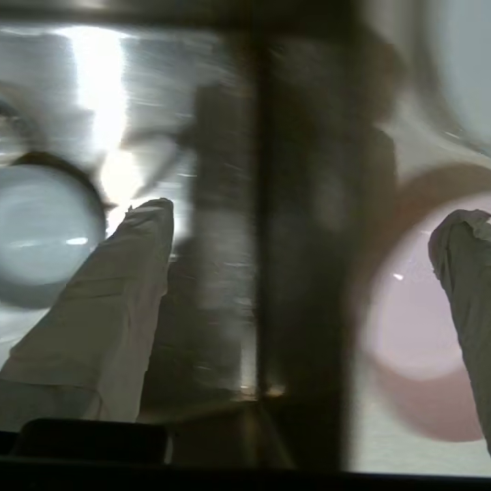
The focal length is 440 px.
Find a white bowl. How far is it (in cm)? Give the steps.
Position in the image: (31, 212)
Edge pixels: (31, 165), (31, 306)
Span in pixels = 306 - 165 = 141 px
Physical span ≈ 13.5 cm
Distance = focal length · physical span / span in pixels = 440 · 13.5 / 141 = 42.1 cm
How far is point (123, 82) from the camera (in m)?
0.41
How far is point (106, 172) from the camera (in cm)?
42.3
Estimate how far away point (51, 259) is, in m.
0.42
